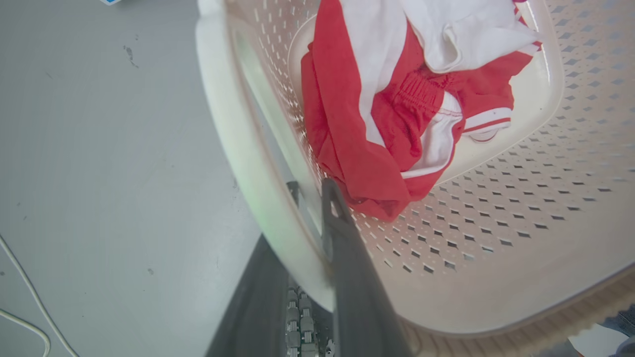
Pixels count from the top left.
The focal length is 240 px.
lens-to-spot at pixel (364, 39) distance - 0.173 meters.
